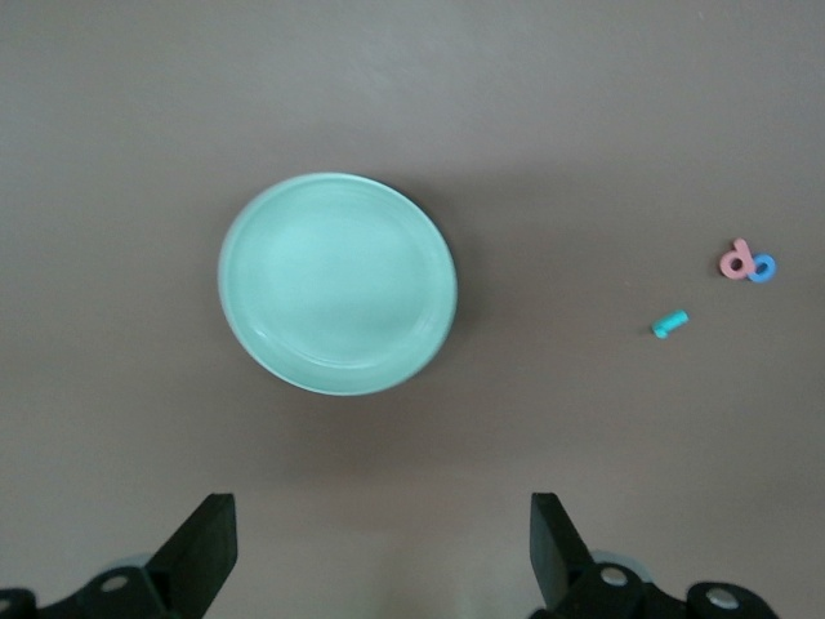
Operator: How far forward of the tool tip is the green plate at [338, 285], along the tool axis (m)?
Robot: 0.283
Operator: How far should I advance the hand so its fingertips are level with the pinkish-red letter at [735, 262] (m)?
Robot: 0.283
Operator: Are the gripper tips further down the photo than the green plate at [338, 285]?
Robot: yes
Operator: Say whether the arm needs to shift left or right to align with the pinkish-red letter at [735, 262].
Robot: right
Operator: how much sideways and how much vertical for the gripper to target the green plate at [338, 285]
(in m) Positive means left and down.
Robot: [+0.059, -0.064]
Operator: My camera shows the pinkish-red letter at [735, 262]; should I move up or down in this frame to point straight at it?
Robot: up
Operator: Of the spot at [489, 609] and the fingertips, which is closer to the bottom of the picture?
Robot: the spot at [489, 609]
